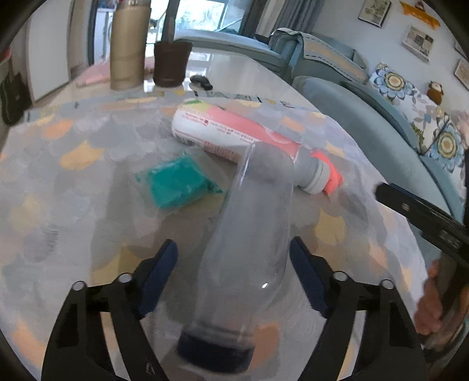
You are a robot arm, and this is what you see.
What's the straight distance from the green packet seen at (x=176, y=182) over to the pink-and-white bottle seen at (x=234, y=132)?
~71 mm
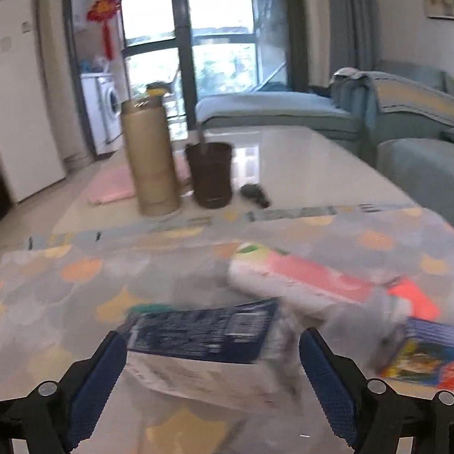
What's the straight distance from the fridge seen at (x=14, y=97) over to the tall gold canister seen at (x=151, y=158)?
~1845 mm
